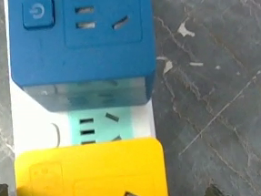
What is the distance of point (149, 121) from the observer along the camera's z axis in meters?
0.21

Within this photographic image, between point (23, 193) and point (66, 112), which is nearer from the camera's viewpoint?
point (23, 193)

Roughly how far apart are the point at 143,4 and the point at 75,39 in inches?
1.19

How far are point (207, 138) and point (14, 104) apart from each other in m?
0.12

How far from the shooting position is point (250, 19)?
25.4 centimetres

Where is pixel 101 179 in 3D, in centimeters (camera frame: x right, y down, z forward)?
(-1.1, 3.1, 14.9)

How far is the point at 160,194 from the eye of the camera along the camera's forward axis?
0.482 ft

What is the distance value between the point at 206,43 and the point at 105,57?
4.34 inches

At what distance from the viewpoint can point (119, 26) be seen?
16.3 centimetres

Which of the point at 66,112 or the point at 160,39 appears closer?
the point at 66,112

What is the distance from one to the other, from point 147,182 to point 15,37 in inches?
3.11

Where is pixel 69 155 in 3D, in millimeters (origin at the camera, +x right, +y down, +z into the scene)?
(-24, 22, 151)

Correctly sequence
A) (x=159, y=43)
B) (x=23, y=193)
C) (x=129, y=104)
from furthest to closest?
(x=159, y=43) → (x=129, y=104) → (x=23, y=193)

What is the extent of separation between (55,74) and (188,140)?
0.11m

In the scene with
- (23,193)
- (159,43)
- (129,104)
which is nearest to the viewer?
(23,193)

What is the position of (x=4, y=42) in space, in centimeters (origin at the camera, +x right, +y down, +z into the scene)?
(-8.3, -3.6, 25.9)

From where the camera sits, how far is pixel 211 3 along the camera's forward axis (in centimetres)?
25.8

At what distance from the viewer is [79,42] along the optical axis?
0.529 feet

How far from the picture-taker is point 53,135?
0.21 meters

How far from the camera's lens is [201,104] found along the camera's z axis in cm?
24.4

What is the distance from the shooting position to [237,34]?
253mm
